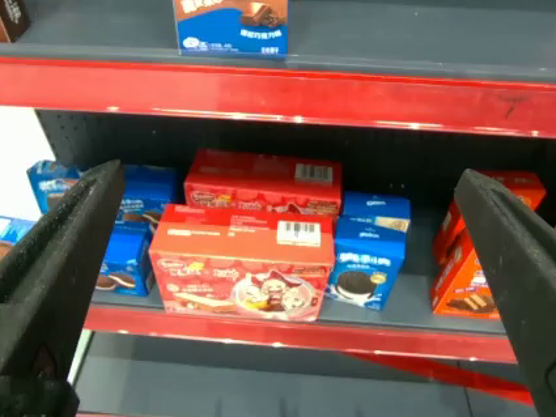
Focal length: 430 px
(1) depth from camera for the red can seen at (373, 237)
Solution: No red can in view
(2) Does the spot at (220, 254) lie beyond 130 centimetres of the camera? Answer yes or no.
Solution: No
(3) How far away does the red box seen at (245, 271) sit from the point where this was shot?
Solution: 55.6 centimetres
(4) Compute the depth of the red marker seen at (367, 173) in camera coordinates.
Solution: Red marker not found
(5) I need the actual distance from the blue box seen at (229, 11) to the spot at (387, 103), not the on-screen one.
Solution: 13.8 centimetres
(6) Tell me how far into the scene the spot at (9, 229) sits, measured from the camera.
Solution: 61.3 centimetres
